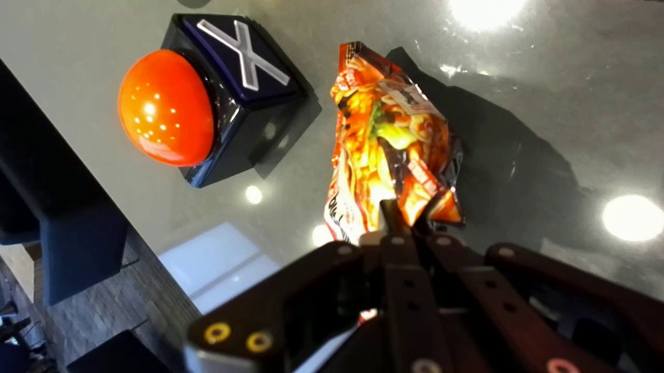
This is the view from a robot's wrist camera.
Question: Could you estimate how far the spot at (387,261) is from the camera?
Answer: It's about 4.5 inches away.

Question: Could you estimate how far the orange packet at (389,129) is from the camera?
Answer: It's about 6.2 inches away.

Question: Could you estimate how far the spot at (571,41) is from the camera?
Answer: It's about 8.3 inches away.

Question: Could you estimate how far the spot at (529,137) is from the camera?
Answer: It's about 9.4 inches away.

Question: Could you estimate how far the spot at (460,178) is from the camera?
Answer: It's about 10.8 inches away.

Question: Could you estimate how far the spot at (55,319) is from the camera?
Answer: It's about 164.7 inches away.

